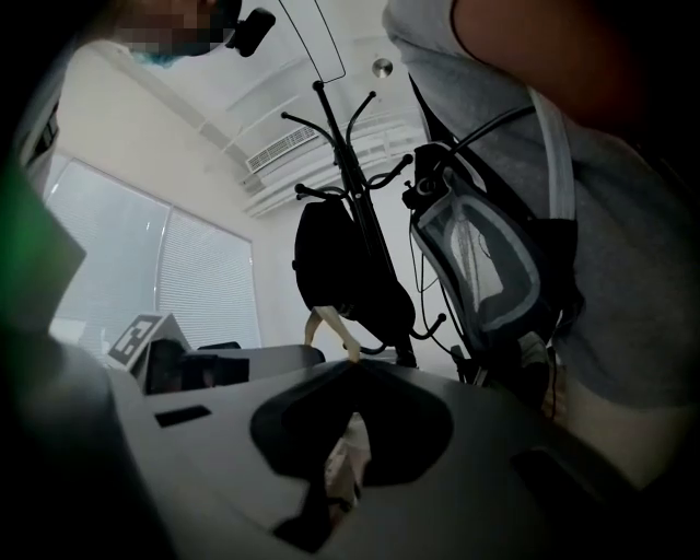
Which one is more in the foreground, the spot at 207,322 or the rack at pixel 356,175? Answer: the rack at pixel 356,175
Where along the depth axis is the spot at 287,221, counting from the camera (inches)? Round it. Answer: 91 in
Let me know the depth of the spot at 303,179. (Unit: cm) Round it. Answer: 182 cm
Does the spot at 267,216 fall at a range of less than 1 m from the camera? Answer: no
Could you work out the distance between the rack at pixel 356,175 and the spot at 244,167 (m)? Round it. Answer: 2.80 m
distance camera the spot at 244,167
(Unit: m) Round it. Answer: 2.01 m
